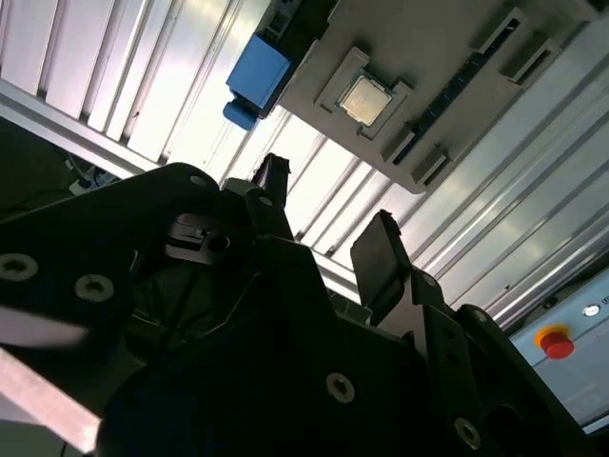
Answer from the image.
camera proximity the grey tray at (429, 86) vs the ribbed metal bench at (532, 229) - the grey tray
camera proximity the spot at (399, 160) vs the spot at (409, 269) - the spot at (409, 269)
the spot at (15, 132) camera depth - 124.0 centimeters
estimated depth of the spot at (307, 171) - 37.2 centimeters
